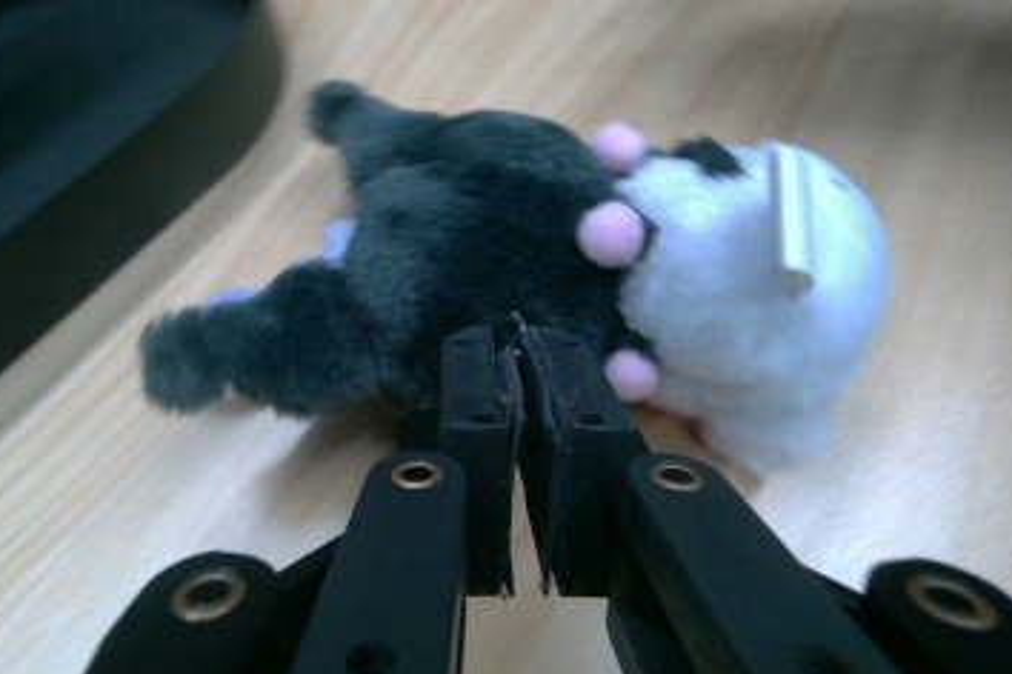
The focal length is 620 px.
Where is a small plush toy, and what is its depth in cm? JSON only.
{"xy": [753, 292], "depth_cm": 10.7}
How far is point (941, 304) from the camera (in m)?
0.149
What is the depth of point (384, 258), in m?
0.096
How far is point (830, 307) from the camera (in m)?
0.101
